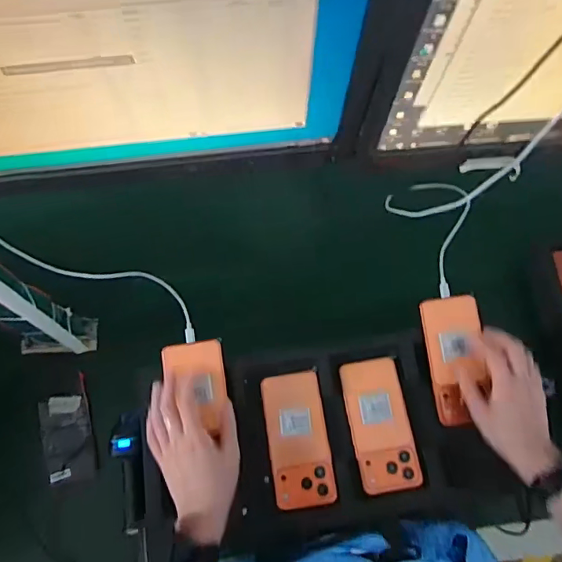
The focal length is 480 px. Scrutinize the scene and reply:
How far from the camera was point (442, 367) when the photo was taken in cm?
62.3

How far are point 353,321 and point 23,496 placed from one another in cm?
54.6

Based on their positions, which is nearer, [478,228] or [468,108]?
[468,108]

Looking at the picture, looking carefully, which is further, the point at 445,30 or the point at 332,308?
the point at 332,308

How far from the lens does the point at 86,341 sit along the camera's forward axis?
2.621 ft

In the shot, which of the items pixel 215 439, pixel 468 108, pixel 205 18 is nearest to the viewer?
pixel 205 18

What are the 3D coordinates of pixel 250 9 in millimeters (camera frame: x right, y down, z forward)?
(-16, -142, 250)

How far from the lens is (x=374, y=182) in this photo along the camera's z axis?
658mm

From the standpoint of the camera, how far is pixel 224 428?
556 mm

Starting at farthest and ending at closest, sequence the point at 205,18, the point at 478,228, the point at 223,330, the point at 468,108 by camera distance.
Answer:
1. the point at 478,228
2. the point at 223,330
3. the point at 468,108
4. the point at 205,18

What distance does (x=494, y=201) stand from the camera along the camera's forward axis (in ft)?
2.666

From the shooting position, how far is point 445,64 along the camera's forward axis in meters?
0.307

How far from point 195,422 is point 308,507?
0.179m

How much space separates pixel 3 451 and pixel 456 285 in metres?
0.777

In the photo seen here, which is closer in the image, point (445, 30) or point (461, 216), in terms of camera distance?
point (445, 30)

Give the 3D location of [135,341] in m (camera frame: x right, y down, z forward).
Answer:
(-0.259, 0.108, 0.851)

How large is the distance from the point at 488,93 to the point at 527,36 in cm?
5.3

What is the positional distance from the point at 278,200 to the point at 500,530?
1.957 feet

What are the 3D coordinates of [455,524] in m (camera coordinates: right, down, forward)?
(0.202, 0.282, 0.554)

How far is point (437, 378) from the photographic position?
2.039 ft

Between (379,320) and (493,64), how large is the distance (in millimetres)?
410

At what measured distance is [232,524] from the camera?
57.5 centimetres

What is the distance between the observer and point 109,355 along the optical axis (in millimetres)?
825
